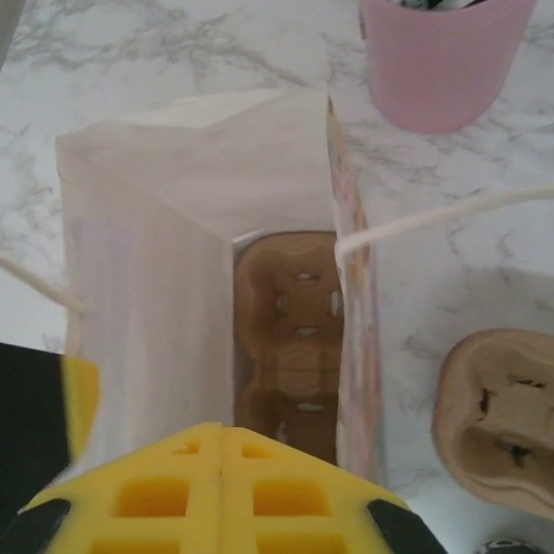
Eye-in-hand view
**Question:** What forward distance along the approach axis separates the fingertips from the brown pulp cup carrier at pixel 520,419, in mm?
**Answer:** 176 mm

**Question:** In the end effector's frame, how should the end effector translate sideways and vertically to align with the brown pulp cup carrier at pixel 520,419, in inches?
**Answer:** 7.9 in to the right and 6.3 in down

